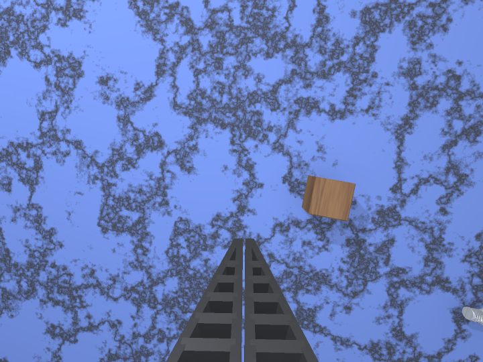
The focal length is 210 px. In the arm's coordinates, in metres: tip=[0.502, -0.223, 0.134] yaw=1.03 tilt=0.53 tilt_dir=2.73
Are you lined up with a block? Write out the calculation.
Block: pixel (328, 198)
Going straight down, the gripper lands at: (252, 203)
Offset right in the image ≈ 0.068 m
Offset up in the image ≈ 0.013 m
Image right, in the arm's axes = (cos(yaw), sin(yaw)) = (cos(1.03), sin(1.03)) = (0.515, 0.857)
Image up, in the arm's axes = (-sin(yaw), cos(yaw)) = (-0.857, 0.515)
Move = offset right · image right + offset up · image up = 0.068 · (0.515, 0.857) + 0.013 · (-0.857, 0.515) = (0.024, 0.065) m
Goal = tip + move = (0.502, -0.223) + (0.024, 0.065) = (0.526, -0.158) m
Length of the move = √(0.024² + 0.065²) = 0.069 m
Lined up (within 0.02 m)? 0.069 ≥ 0.02, so no
